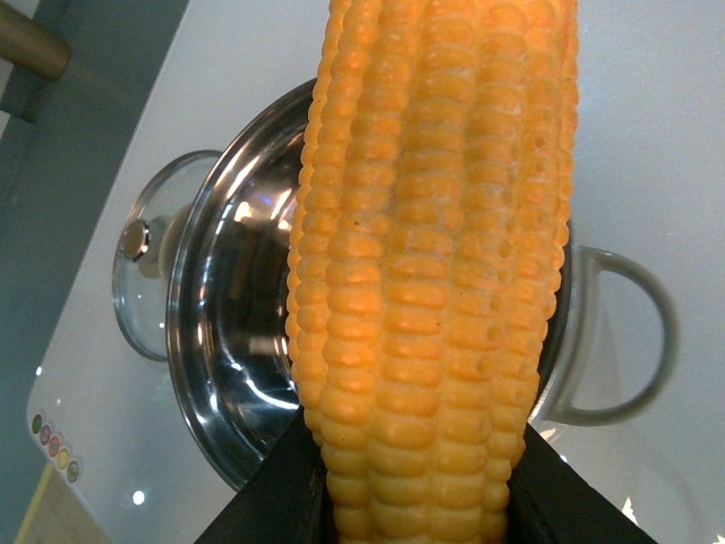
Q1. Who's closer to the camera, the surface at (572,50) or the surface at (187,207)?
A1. The surface at (572,50)

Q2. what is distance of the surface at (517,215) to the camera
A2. About 68 millimetres

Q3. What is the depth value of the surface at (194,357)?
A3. About 276 millimetres

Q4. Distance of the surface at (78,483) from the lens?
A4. About 520 millimetres

